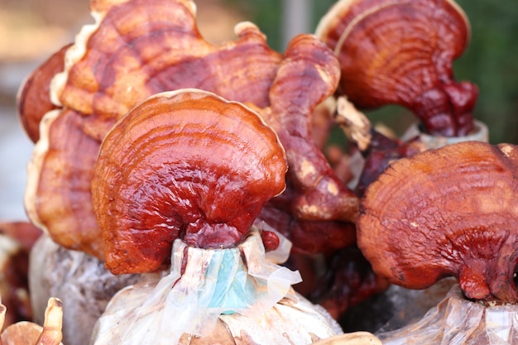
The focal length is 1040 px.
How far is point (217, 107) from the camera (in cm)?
61.0
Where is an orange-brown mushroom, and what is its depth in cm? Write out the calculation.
Pixel: (183, 177)
Edges: (102, 228), (266, 126)
Size in pixels = sqrt((266 - 102)^2 + (228 - 126)^2) = 193 px
Actual size ≈ 11.5 cm
Depth = focal length * actual size / size in pixels = 1040 * 11.5 / 193 = 62.0 cm
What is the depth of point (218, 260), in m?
0.632
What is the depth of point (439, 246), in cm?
64.6
